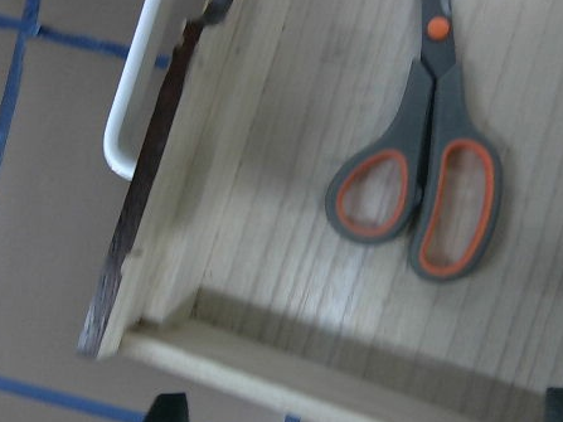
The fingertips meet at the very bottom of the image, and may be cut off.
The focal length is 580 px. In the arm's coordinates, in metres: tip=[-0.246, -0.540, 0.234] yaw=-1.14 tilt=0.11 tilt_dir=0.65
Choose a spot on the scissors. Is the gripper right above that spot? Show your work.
Scissors: at (432, 129)
Going straight down, the gripper lands at: (347, 307)
Gap right in the image ≈ 0.043 m
Gap up in the image ≈ 0.091 m
Image right, in the arm's axes = (cos(yaw), sin(yaw)) = (cos(-1.14), sin(-1.14)) = (0.418, -0.909)
Image up, in the arm's axes = (-sin(yaw), cos(yaw)) = (0.909, 0.418)
Move = gap right × image right + gap up × image up = 0.043 × (0.418, -0.909) + 0.091 × (0.909, 0.418) = (0.101, -0.001) m
New position = tip + move = (-0.246, -0.540) + (0.101, -0.001) = (-0.145, -0.541) m
Distance to move = √(0.101² + (-0.001)²) = 0.101 m
Lined up (within 0.02 m)? 0.101 ≥ 0.02, so no
